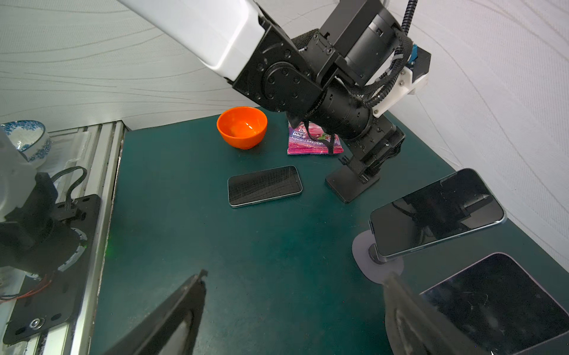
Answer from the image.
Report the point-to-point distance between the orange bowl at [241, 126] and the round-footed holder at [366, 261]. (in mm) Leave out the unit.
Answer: 383
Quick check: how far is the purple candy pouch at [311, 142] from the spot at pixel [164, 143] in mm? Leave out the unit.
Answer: 352
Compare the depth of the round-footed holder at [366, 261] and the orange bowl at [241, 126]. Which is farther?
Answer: orange bowl
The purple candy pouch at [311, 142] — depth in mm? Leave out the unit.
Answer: 480
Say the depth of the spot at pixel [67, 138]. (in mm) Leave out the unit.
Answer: 463
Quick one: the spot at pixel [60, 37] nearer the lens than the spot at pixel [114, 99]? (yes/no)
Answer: Yes.
